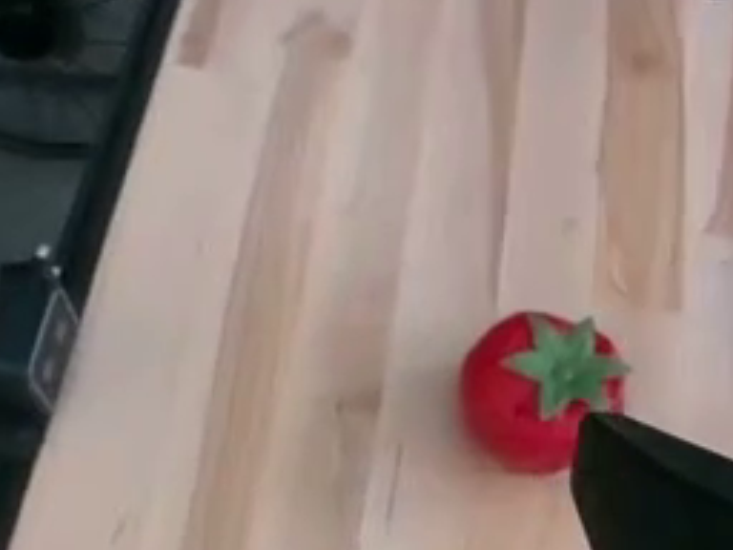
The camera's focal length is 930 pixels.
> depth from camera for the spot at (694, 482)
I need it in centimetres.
About 9.1 cm from the camera.
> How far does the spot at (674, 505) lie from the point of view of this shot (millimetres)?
93 mm or so.
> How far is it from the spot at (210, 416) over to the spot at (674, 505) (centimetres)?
I get 32.8 cm.
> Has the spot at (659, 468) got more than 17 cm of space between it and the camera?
No.
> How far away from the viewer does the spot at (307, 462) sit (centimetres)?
That's 40.1 cm.
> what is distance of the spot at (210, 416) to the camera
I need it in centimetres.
Maybe 40.3 cm.
